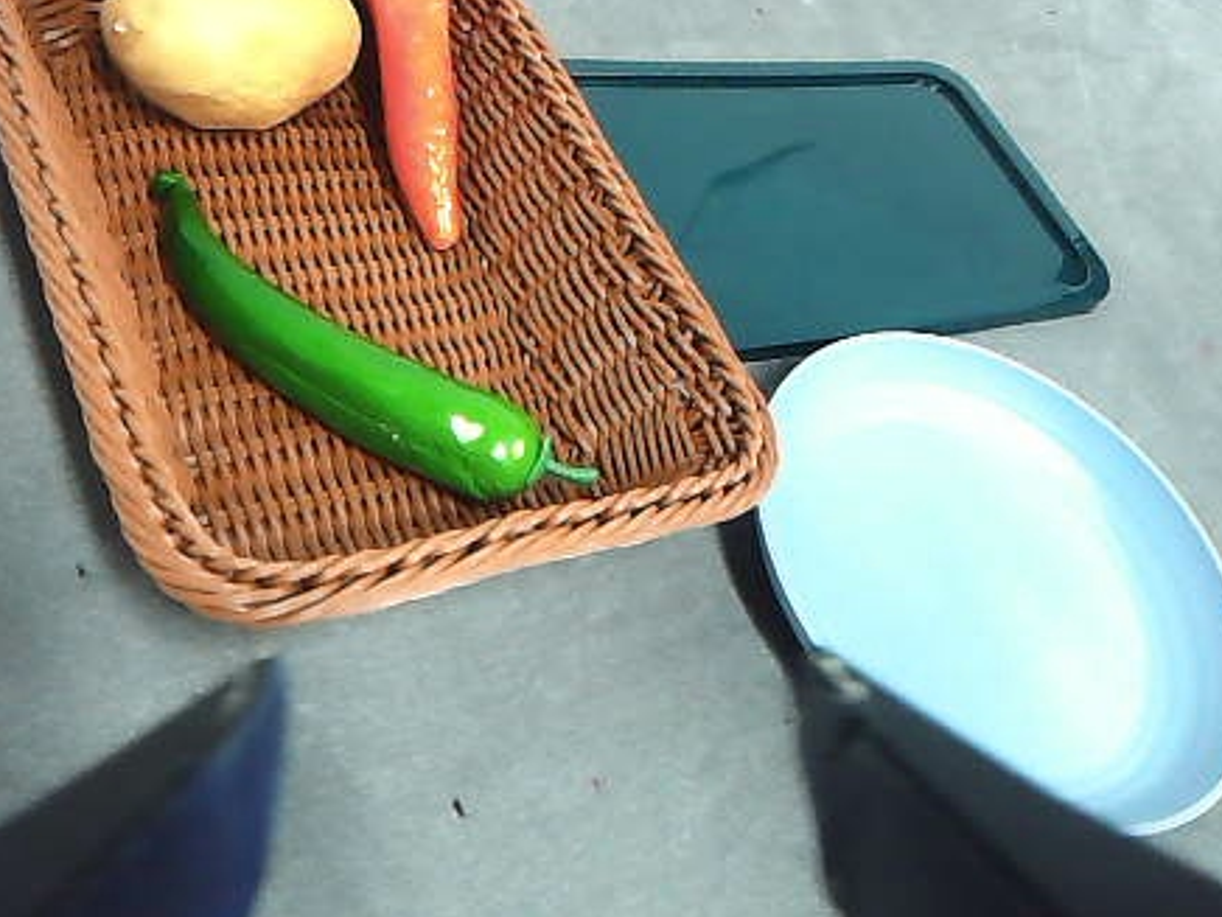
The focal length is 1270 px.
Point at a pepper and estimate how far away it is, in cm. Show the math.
Pixel: (351, 363)
Opposite edges: (163, 237), (530, 489)
Apparent size = √((530 - 163)² + (489 - 237)²) = 445 px
Actual size ≈ 14.0 cm
Distance from the camera = focal length × actual size / apparent size = 1270 × 14.0 / 445 = 40.0 cm
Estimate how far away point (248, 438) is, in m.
0.381
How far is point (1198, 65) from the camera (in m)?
0.778
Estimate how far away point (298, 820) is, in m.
0.332
